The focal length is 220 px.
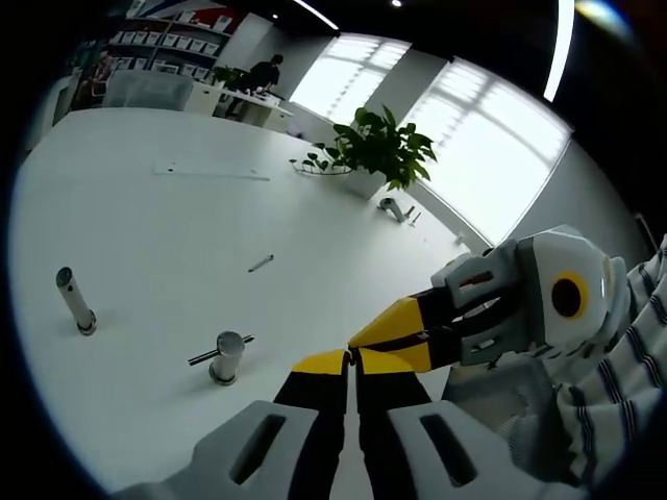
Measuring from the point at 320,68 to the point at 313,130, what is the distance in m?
1.37

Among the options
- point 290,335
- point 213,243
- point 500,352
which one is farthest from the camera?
point 213,243

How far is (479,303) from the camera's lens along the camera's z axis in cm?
12.3

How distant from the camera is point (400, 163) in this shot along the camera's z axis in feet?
2.44

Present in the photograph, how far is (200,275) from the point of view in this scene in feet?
0.68

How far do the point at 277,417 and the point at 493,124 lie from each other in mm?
2765

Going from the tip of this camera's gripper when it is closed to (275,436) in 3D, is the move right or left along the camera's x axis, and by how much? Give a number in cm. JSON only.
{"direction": "left", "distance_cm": 2.4}

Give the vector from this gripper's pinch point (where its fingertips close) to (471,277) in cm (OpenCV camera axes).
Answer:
(7.4, -4.4, 0.8)

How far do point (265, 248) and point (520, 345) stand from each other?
32.3 cm

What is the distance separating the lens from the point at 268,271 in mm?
280

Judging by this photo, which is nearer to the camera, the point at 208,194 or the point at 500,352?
the point at 500,352

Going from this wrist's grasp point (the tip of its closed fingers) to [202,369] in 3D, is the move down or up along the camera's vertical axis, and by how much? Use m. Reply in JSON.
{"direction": "down", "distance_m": 0.040}

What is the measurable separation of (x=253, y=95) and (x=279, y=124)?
2.472ft

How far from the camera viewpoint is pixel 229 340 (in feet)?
0.40

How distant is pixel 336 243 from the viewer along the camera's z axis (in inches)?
17.46

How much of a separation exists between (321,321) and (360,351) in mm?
162

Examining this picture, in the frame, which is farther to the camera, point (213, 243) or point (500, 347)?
point (213, 243)

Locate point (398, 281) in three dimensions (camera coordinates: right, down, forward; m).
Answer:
(0.110, 0.059, 0.471)

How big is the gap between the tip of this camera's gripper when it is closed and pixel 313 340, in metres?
0.14

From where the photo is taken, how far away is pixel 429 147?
0.69 meters

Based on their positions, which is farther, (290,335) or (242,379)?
(290,335)

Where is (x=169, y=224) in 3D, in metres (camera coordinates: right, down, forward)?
(-0.240, -0.040, 0.222)

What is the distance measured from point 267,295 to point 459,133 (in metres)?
2.58

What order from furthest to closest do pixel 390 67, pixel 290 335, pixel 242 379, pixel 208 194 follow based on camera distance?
pixel 390 67
pixel 208 194
pixel 290 335
pixel 242 379

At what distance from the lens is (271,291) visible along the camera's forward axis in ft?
0.85

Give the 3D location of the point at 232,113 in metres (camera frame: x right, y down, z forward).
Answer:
(-2.031, -2.493, 2.897)

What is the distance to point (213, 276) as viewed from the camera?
21.8cm
